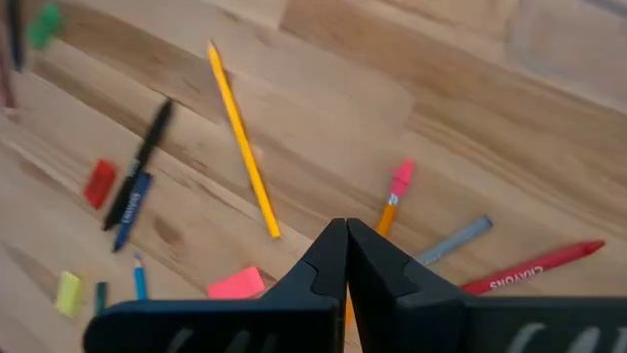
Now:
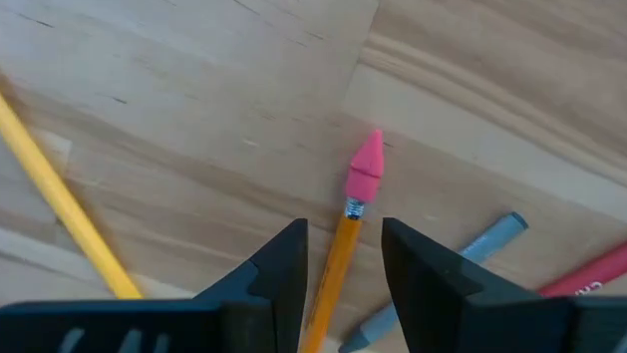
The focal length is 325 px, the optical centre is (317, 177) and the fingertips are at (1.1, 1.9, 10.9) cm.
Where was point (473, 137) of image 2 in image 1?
[464, 170]
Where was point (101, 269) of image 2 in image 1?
[265, 217]
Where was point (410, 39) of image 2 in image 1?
[433, 117]
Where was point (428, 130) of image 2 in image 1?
[438, 163]
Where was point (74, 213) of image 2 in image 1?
[257, 184]
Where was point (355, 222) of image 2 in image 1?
[393, 208]
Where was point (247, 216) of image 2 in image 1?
[339, 199]
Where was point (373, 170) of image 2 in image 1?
[405, 180]
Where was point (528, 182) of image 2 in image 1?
[496, 200]
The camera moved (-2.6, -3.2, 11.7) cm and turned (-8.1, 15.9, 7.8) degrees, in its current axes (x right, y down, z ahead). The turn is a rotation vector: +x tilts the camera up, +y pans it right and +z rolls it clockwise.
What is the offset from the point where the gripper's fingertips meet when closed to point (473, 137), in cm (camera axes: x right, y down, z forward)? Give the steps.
Same point in image 1: (464, 170)
Lens distortion: small
Without the rotation = (464, 170) rotated by (8.1, -15.9, -7.8) degrees = (362, 113)
Parallax in x = 362 − 473 = -111 px
Pixels from centre = 362 − 317 = 45 px
Depth = (focal length × move right − pixels from centre × move ahead) / parallax = (325 × (-2.6) − 45 × 11.7) / (-111) = (-845 − 526.5) / (-111) = -1371.5 / (-111) = 12.4 cm
Right of the camera = (x − centre x) × depth / focal length = (473 − 317) × 12.4 / 325 = 6.0 cm
Down from the camera = (y − centre y) × depth / focal length = (137 − 177) × 12.4 / 325 = -1.5 cm
From the fingertips = (right, down, depth) − fingertips = (6.0, -1.5, 12.4) − (1.1, 1.9, 10.9) = (4.9, -3.4, 1.5) cm
Between the fingers? no
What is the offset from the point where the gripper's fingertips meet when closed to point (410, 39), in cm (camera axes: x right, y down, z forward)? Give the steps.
Same point in image 1: (433, 117)
Lens distortion: small
Without the rotation = (433, 117) rotated by (8.1, -15.9, -7.8) degrees = (329, 63)
Parallax in x = 329 − 410 = -81 px
Pixels from centre = 329 − 317 = 12 px
Depth = (focal length × move right − pixels from centre × move ahead) / parallax = (325 × (-2.6) − 12 × 11.7) / (-81) = (-845 − 140.4) / (-81) = -985.4 / (-81) = 12.2 cm
Right of the camera = (x − centre x) × depth / focal length = (410 − 317) × 12.2 / 325 = 3.5 cm
Down from the camera = (y − centre y) × depth / focal length = (39 − 177) × 12.2 / 325 = -5.2 cm
From the fingertips = (right, down, depth) − fingertips = (3.5, -5.2, 12.2) − (1.1, 1.9, 10.9) = (2.4, -7.1, 1.3) cm
Between the fingers? no
